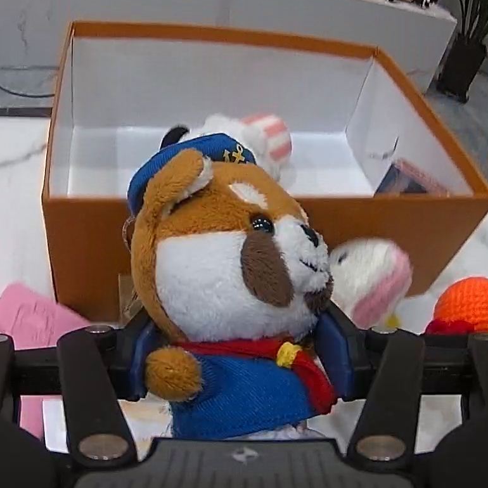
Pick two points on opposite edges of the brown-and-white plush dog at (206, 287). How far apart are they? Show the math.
Physical size ≈ 5.3 cm
Opposite edges: (139, 296), (329, 273)
Size in pixels = √((329 − 139)² + (296 − 273)²) = 191 px
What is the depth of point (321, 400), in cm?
11.8
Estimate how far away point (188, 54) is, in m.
0.40
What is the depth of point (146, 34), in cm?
38.2
